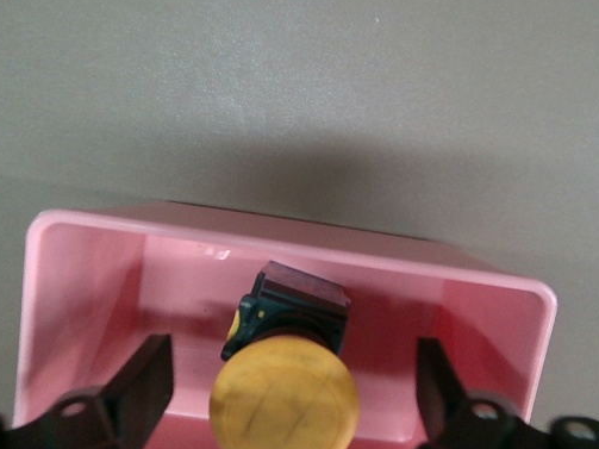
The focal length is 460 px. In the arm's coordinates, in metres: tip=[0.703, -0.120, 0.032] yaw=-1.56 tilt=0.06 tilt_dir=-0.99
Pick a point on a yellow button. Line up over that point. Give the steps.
Yellow button: at (284, 403)
Spot straight below the gripper: (298, 353)
Offset right in the image ≈ -0.004 m
Offset up in the image ≈ 0.009 m (as if seen from straight overhead; perspective puts the point's pixel below the landing spot)
Image right, in the arm's axes = (cos(yaw), sin(yaw)) = (cos(-1.56), sin(-1.56)) = (0.011, -1.000)
Image up, in the arm's axes = (-sin(yaw), cos(yaw)) = (1.000, 0.011)
Move = offset right * image right + offset up * image up = -0.004 * (0.011, -1.000) + 0.009 * (1.000, 0.011) = (0.009, 0.004) m
New position = tip + move = (0.703, -0.120) + (0.009, 0.004) = (0.712, -0.116) m
Distance to move = sqrt(0.009^2 + 0.004^2) = 0.010 m
Lined up before moving (within 0.02 m)? 0.010 < 0.02, so yes
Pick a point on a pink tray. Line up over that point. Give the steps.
Pink tray: at (78, 266)
Spot straight below the gripper: (298, 353)
Offset right in the image ≈ -0.066 m
Offset up in the image ≈ 0.038 m
Image right, in the arm's axes = (cos(yaw), sin(yaw)) = (cos(-1.56), sin(-1.56)) = (0.011, -1.000)
Image up, in the arm's axes = (-sin(yaw), cos(yaw)) = (1.000, 0.011)
Move = offset right * image right + offset up * image up = -0.066 * (0.011, -1.000) + 0.038 * (1.000, 0.011) = (0.037, 0.066) m
New position = tip + move = (0.703, -0.120) + (0.037, 0.066) = (0.740, -0.054) m
Distance to move = sqrt(0.037^2 + 0.066^2) = 0.076 m
Lined up before moving (within 0.02 m)? 0.076 >= 0.02, so no
